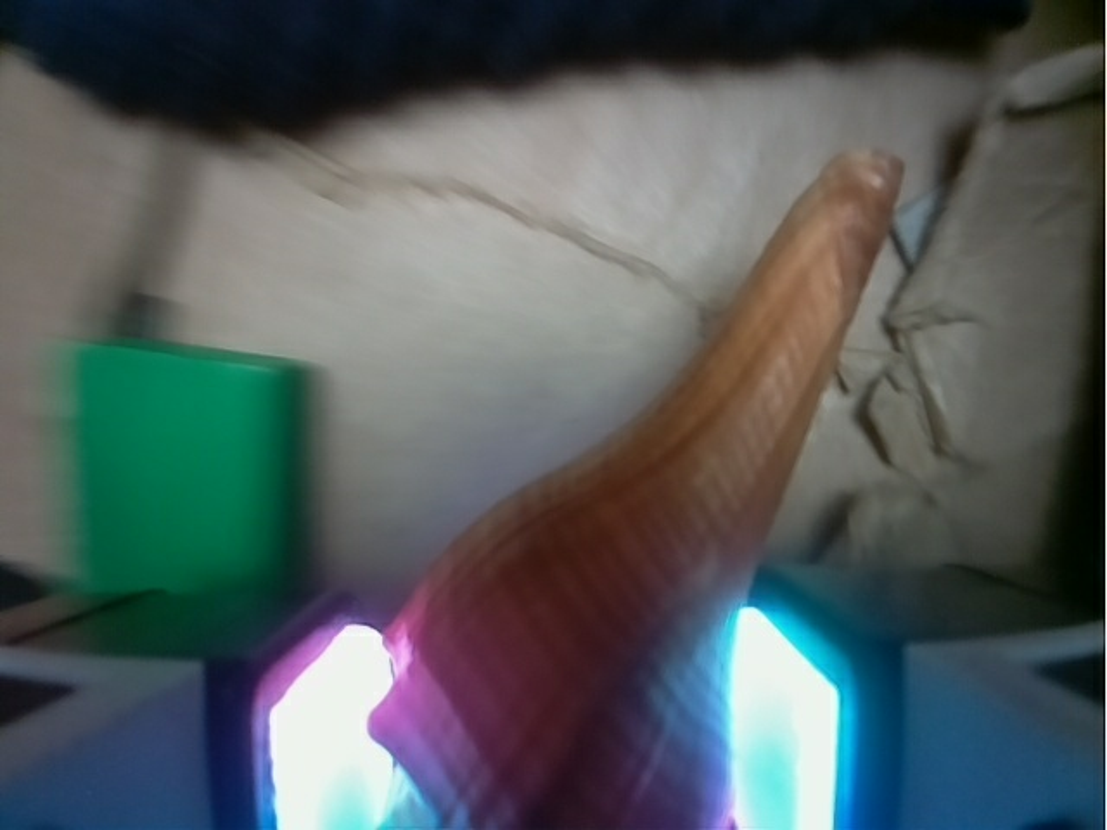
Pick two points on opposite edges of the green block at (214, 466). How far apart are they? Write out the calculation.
Actual size ≈ 3.2 cm
Edge pixels: (78, 465), (307, 468)
Size in the image = √((307 − 78)² + (468 − 465)²) = 229 px
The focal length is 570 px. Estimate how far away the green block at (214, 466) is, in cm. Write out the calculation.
Distance from the camera = focal length × actual size / size in the image = 570 × 3.2 / 229 = 8.0 cm
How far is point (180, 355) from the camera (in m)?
0.075
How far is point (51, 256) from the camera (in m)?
0.082
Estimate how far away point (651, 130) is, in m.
0.076
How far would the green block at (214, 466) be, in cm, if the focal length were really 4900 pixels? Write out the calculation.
Distance from the camera = focal length × actual size / size in the image = 4900 × 3.2 / 229 = 68.5 cm
